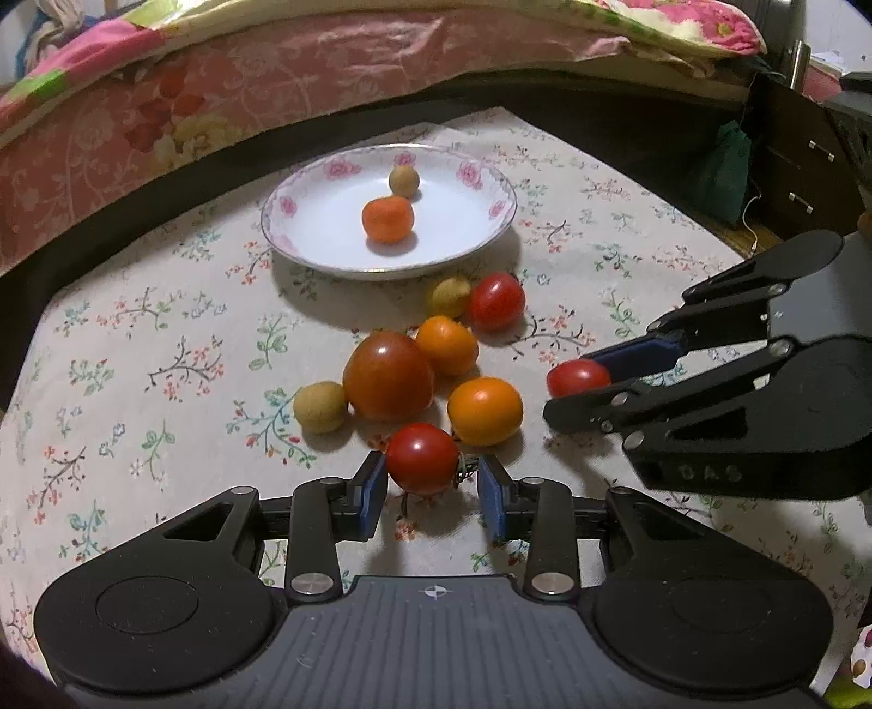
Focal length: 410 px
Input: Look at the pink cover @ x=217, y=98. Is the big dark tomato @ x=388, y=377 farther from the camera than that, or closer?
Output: closer
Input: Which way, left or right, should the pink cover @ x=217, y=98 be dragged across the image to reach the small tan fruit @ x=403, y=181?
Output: right
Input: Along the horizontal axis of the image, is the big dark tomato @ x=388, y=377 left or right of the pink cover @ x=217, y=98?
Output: right
